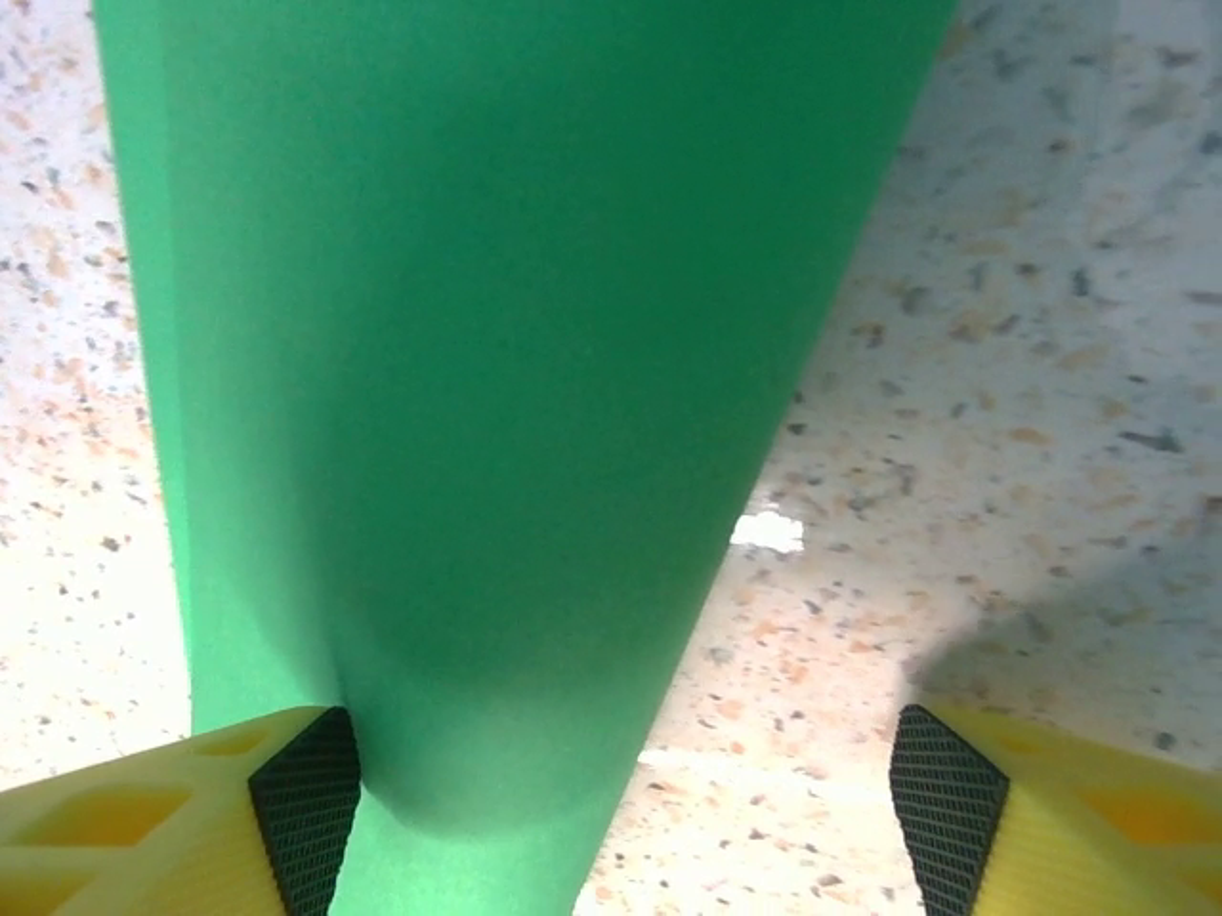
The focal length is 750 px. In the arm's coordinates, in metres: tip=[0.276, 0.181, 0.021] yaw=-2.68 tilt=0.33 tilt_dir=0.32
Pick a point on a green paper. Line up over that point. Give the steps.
Green paper: at (489, 266)
Going straight down, the gripper lands at: (653, 678)
Offset right in the image ≈ -0.019 m
Offset up in the image ≈ 0.056 m
Image right, in the arm's axes = (cos(yaw), sin(yaw)) = (cos(-2.68), sin(-2.68)) = (-0.895, -0.445)
Image up, in the arm's axes = (-sin(yaw), cos(yaw)) = (0.445, -0.895)
Move = offset right × image right + offset up × image up = -0.019 × (-0.895, -0.445) + 0.056 × (0.445, -0.895) = (0.042, -0.042) m
New position = tip + move = (0.276, 0.181) + (0.042, -0.042) = (0.318, 0.139) m
Length of the move = √(0.042² + (-0.042)²) = 0.059 m
Lined up before the move (within 0.02 m)? 0.059 ≥ 0.02, so no
